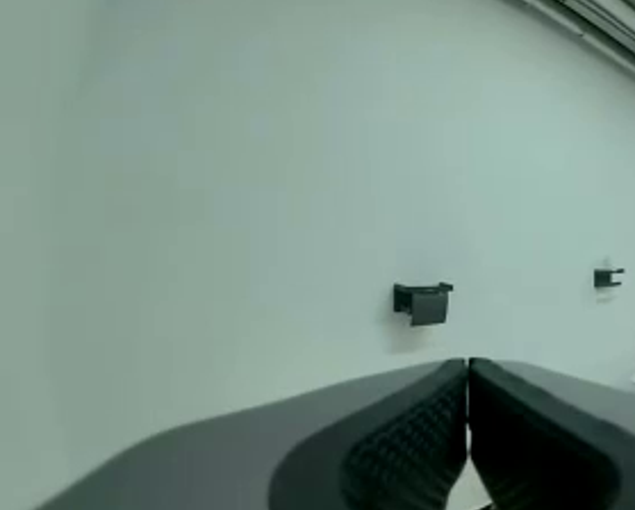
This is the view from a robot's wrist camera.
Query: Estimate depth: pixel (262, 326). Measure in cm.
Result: Approx. 109 cm.
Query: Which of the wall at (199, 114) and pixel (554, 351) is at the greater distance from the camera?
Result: Pixel (554, 351).
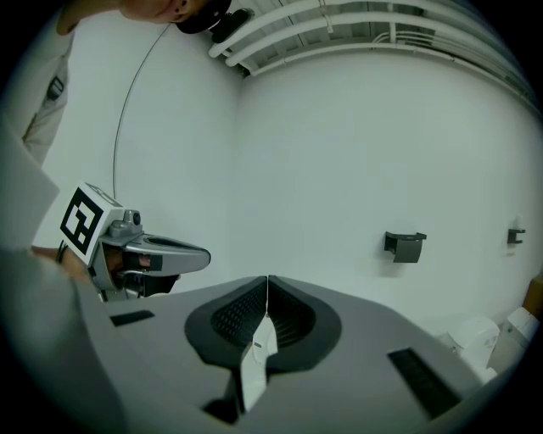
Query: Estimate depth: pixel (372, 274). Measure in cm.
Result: Approx. 53 cm.
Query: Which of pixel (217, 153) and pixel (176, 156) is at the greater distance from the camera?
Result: Pixel (217, 153).
